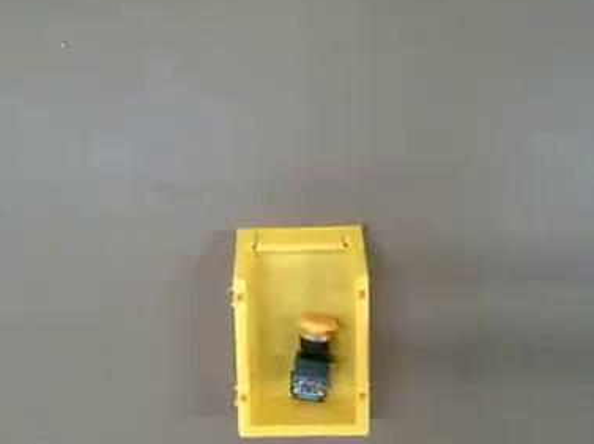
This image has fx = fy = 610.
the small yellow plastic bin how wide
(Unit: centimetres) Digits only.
12

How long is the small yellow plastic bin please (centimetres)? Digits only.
19

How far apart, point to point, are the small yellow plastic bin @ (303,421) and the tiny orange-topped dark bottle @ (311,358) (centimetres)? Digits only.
6

